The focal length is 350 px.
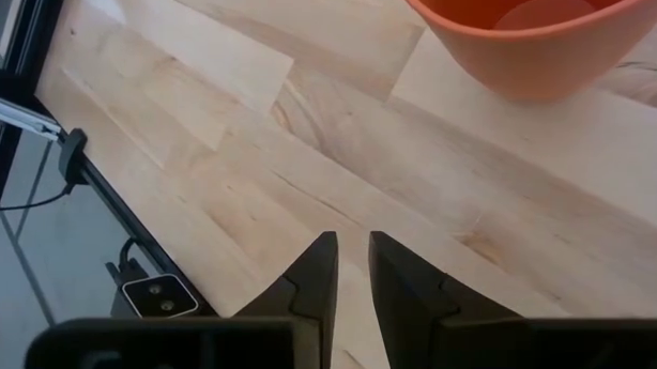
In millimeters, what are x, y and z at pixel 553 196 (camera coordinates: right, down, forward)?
(105, 5, 162)

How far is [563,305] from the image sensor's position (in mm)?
157

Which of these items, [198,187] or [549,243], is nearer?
[549,243]

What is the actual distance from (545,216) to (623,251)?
31 mm

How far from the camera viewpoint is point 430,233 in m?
0.189

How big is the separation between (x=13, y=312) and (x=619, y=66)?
343.5 cm

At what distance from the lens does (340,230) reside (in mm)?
217

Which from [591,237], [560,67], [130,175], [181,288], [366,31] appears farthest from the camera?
[130,175]

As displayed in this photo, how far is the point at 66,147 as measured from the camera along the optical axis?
39.5cm

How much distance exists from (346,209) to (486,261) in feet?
0.274

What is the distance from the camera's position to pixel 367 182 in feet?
0.689

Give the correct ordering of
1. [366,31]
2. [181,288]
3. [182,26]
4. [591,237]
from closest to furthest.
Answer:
[591,237] < [366,31] < [181,288] < [182,26]

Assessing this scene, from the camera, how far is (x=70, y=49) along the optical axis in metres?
0.427

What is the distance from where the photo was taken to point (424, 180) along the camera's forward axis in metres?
0.193

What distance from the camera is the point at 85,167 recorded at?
38.6 centimetres

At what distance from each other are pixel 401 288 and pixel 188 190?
258mm

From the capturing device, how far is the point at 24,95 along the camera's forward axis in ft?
1.511

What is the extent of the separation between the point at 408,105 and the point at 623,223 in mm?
114

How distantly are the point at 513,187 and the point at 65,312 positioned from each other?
2.608 meters

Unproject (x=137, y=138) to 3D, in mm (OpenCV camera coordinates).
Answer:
(-189, -46, 338)

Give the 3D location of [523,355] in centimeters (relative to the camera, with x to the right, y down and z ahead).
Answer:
(2.2, 1.9, 3.8)

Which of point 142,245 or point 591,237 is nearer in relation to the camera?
point 591,237
